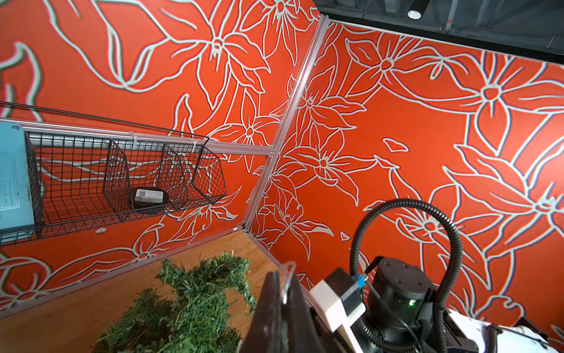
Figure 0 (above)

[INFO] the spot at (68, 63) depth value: 344mm
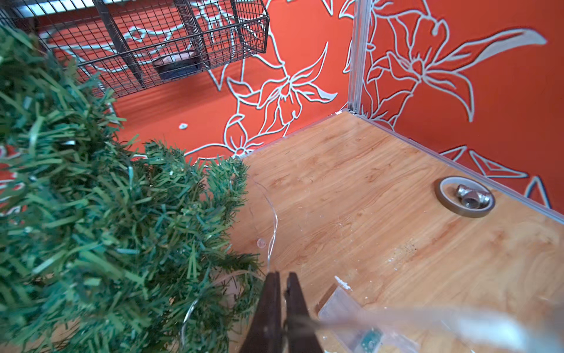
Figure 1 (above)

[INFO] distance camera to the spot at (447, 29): 441mm
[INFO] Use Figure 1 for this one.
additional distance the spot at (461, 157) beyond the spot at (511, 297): 242mm
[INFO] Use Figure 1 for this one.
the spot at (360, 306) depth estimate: 296mm
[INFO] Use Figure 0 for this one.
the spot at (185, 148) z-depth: 560mm
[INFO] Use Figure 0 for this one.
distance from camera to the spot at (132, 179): 513mm
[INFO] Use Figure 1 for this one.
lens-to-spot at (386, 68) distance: 603mm
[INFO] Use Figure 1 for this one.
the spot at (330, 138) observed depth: 611mm
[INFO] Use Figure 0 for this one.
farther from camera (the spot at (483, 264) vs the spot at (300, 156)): the spot at (300, 156)
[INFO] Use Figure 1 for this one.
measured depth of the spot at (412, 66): 538mm
